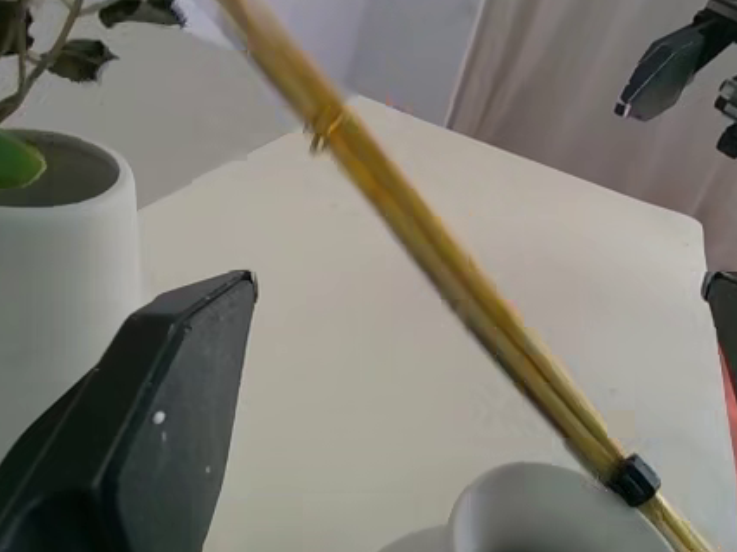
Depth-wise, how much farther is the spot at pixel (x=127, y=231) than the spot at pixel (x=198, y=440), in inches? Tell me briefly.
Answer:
Just about 4.7 inches.
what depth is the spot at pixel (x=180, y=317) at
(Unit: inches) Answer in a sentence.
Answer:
The depth is 3.1 inches.
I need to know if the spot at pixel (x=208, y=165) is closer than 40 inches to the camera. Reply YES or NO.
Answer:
YES.
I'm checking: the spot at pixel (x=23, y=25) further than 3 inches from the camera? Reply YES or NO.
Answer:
YES.
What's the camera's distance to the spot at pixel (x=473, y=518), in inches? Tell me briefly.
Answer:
Approximately 5.0 inches.
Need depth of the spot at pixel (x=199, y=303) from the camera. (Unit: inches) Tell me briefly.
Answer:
3.3 inches or so.
